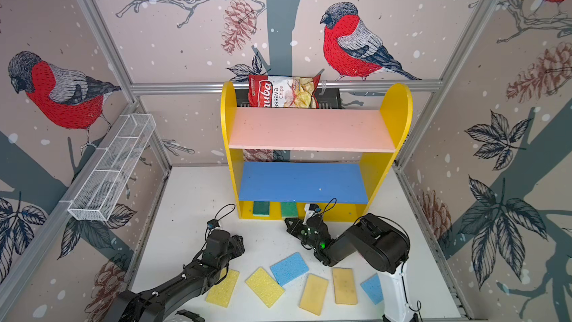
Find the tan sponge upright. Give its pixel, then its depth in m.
(344, 288), 0.837 m
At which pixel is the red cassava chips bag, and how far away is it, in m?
(266, 91), 0.875 m
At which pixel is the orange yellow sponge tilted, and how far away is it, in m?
(312, 300), 0.816 m
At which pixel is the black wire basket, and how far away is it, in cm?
(326, 98), 92.8 cm
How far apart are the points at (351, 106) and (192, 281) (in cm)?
90.0
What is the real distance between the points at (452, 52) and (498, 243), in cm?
65.6
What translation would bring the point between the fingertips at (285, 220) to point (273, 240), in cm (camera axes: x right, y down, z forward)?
-5.1, 7.1, -3.4
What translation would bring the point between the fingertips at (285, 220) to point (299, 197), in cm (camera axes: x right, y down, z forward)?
4.7, -10.2, -8.7
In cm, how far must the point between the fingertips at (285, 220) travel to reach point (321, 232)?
23.7
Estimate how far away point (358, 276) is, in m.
0.867
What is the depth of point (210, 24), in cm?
81.2
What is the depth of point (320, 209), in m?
0.925
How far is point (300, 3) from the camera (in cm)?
77.9
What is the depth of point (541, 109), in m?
0.604
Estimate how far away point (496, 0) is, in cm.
72.7
